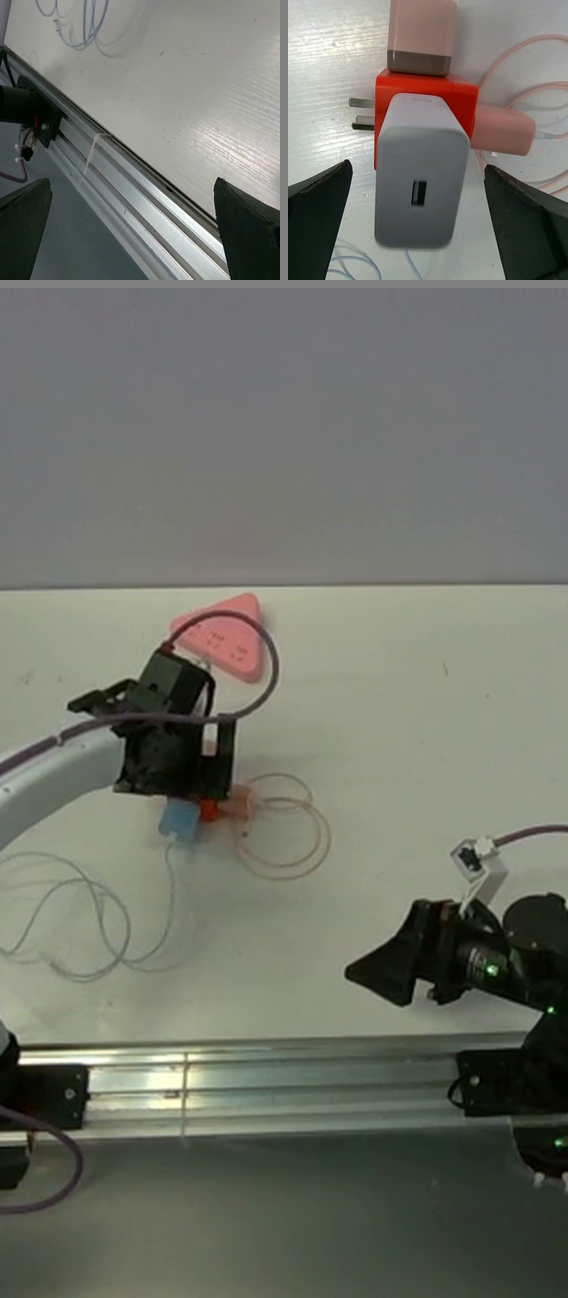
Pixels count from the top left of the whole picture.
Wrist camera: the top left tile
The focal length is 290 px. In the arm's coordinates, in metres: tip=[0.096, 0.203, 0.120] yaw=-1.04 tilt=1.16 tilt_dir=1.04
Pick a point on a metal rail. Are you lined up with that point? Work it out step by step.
Metal rail: at (142, 217)
Where the gripper would land if lowered vertically: (244, 178)
Offset right in the picture ≈ -0.117 m
Offset up in the picture ≈ -0.046 m
Picture right, in the arm's axes = (cos(yaw), sin(yaw)) = (cos(-1.04), sin(-1.04)) = (0.506, -0.862)
Picture up, in the arm's axes = (-sin(yaw), cos(yaw)) = (0.862, 0.506)
Move = offset right · picture right + offset up · picture up = -0.117 · (0.506, -0.862) + (-0.046) · (0.862, 0.506) = (-0.099, 0.078) m
New position = tip + move = (0.096, 0.203) + (-0.099, 0.078) = (-0.003, 0.281) m
Length of the move = √((-0.099)² + 0.078²) = 0.126 m
Lined up (within 0.02 m)? 0.126 ≥ 0.02, so no
